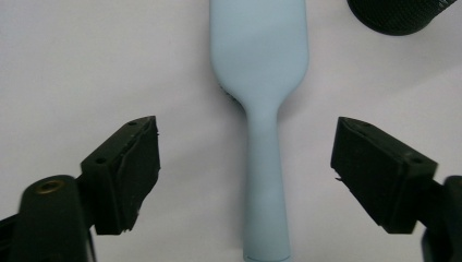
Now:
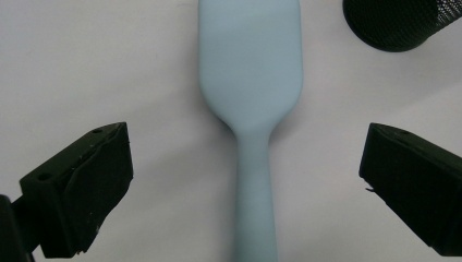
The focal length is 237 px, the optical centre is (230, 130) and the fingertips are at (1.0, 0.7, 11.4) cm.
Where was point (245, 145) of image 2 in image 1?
[254, 116]
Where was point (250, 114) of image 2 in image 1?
[258, 87]
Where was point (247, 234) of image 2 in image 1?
[258, 203]
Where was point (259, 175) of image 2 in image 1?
[268, 141]
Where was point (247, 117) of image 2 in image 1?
[256, 90]
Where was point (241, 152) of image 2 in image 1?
[250, 123]
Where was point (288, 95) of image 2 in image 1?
[294, 70]
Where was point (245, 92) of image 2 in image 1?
[254, 67]
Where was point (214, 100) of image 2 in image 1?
[224, 75]
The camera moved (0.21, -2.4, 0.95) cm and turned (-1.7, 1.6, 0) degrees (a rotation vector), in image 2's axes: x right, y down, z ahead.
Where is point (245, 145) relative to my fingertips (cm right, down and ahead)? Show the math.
Same point in image 1: (254, 116)
Lens distortion: small
Without the rotation = (254, 116) rotated by (1.7, -1.6, 0) degrees = (247, 109)
Shift in y = 109 - 145 = -36 px
Pixels from centre = 109 - 130 = -21 px
Depth = (focal length * move down - pixels from centre * move ahead) / shift = (237 * (-2.4) - (-21) * 0.95) / (-36) = (-568.8 - (-19.95)) / (-36) = -548.85 / (-36) = 15.2 cm
Right of the camera = (x - centre x) * depth / focal length = (245 - 230) * 15.2 / 237 = 1.0 cm
Down from the camera = (y - centre y) * depth / focal length = (145 - 130) * 15.2 / 237 = 1.0 cm
Offset = (right, down, depth) - fingertips = (1.0, 1.0, 15.2) - (1.0, 0.7, 11.4) = (0.0, 0.3, 3.8) cm
Between the fingers? no
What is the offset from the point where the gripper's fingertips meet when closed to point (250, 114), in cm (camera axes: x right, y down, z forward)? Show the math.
Same point in image 1: (258, 87)
Lens distortion: small
Without the rotation = (258, 87) rotated by (1.7, -1.6, 0) degrees = (251, 80)
Shift in y = 80 - 114 = -34 px
Pixels from centre = 80 - 130 = -50 px
Depth = (focal length * move down - pixels from centre * move ahead) / shift = (237 * (-2.4) - (-50) * 0.95) / (-34) = (-568.8 - (-47.5)) / (-34) = -521.3 / (-34) = 15.3 cm
Right of the camera = (x - centre x) * depth / focal length = (250 - 230) * 15.3 / 237 = 1.3 cm
Down from the camera = (y - centre y) * depth / focal length = (114 - 130) * 15.3 / 237 = -1.0 cm
Offset = (right, down, depth) - fingertips = (1.3, -1.0, 15.3) - (1.0, 0.7, 11.4) = (0.3, -1.7, 3.9) cm
Between the fingers? no
